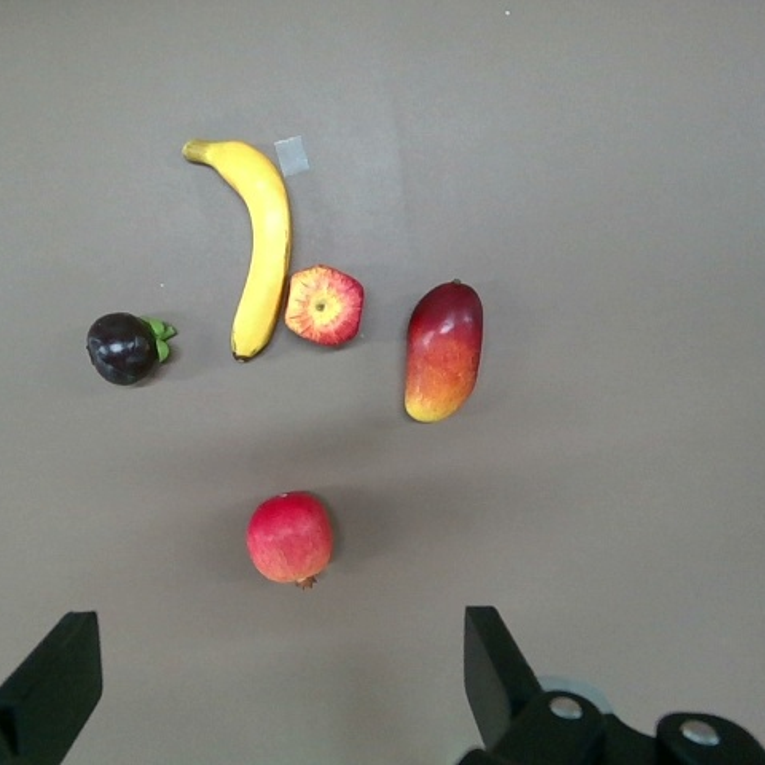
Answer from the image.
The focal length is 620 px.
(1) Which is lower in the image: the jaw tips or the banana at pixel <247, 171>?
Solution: The jaw tips.
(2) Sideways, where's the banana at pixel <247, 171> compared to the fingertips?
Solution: Left by 0.054 metres.
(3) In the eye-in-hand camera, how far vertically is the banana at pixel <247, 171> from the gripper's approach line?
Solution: Up by 0.211 metres.
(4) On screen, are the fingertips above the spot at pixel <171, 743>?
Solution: Yes.
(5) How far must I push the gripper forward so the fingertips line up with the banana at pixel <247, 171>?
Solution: 0.364 metres.
